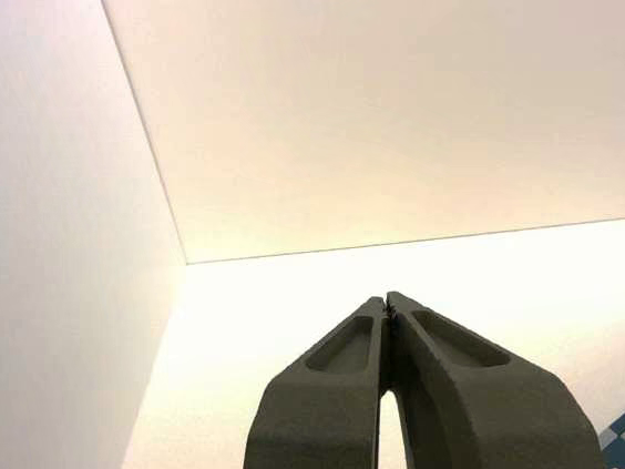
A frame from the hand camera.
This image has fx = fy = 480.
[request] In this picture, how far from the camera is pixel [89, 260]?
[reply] 51.2 centimetres.
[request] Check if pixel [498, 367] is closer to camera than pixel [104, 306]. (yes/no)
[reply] yes
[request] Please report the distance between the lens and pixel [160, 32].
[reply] 58.3 centimetres, roughly.
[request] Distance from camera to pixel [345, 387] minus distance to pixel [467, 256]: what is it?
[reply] I'd say -57.3 centimetres.
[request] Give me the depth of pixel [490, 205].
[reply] 67.0 centimetres from the camera.
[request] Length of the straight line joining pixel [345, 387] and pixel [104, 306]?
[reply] That's roughly 50.4 centimetres.
